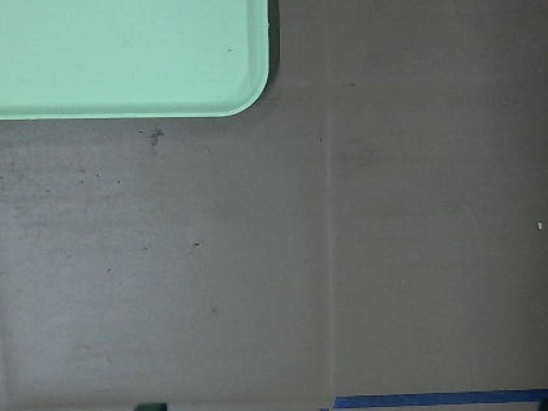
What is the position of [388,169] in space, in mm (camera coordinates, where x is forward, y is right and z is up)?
(431, 82, 26)

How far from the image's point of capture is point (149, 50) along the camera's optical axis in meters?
0.42

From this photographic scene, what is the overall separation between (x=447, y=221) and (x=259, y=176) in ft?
0.46

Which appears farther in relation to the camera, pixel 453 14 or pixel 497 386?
pixel 497 386

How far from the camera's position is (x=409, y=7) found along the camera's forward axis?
0.41 metres

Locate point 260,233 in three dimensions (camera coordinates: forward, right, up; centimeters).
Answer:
(44.1, -0.9, -2.0)

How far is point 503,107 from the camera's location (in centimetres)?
42.1

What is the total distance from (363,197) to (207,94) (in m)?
0.13

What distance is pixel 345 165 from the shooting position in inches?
16.97

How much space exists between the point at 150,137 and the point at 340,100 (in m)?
0.14

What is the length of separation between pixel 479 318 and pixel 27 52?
0.37m

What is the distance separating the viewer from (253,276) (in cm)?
44.7

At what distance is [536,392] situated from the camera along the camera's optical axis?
45.9 centimetres

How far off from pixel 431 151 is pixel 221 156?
0.491 feet

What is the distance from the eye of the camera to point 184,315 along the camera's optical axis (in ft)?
1.49

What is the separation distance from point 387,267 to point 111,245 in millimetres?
202

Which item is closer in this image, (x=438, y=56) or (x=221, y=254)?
(x=438, y=56)

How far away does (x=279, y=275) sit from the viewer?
447 millimetres

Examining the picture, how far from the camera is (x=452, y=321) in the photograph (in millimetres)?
450

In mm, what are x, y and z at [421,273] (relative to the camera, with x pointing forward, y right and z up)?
(444, 109, -51)
